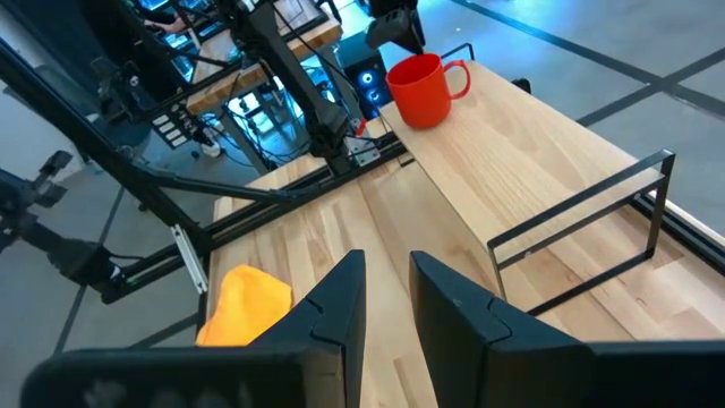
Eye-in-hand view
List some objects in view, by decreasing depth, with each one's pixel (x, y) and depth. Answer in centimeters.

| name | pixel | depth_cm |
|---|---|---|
| orange cloth | [250, 300] | 64.0 |
| red mug | [417, 85] | 53.9 |

